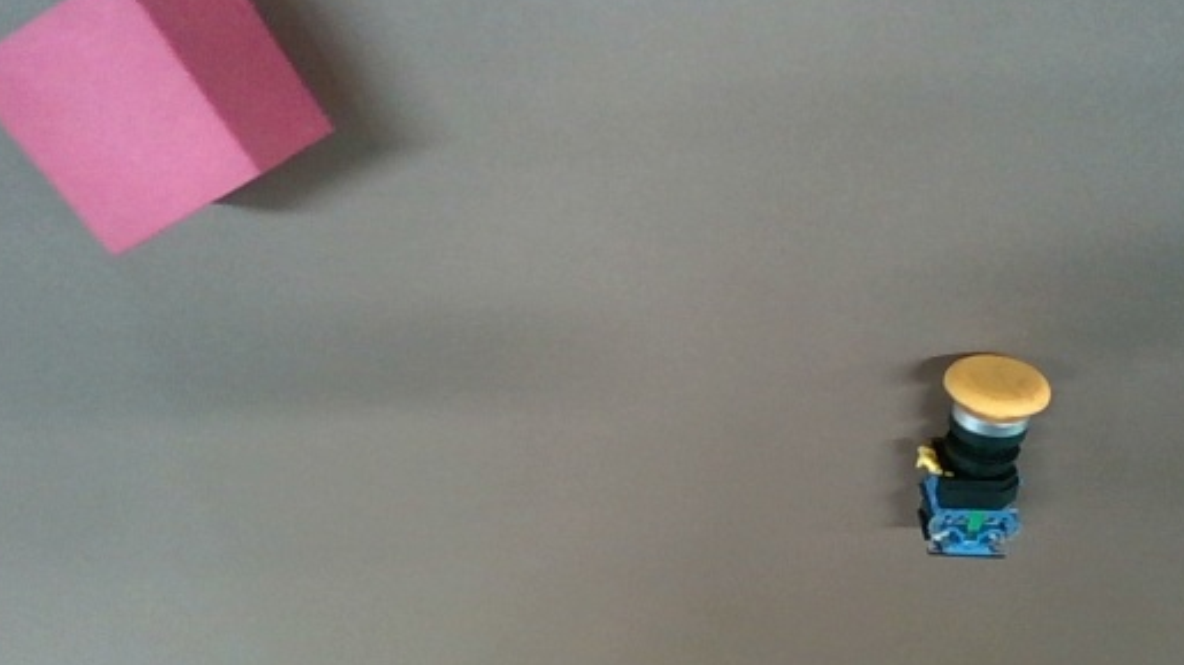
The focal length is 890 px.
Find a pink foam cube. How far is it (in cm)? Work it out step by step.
Position in the image: (152, 97)
Opposite edges: (39, 166), (262, 24)
Apparent size = sqrt((262 - 39)**2 + (166 - 24)**2) = 264 px
True size ~ 7.8 cm
Depth = focal length * true size / apparent size = 890 * 7.8 / 264 = 26.3 cm
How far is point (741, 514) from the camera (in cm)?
39.0
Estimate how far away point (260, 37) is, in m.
0.282
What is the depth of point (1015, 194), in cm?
31.3
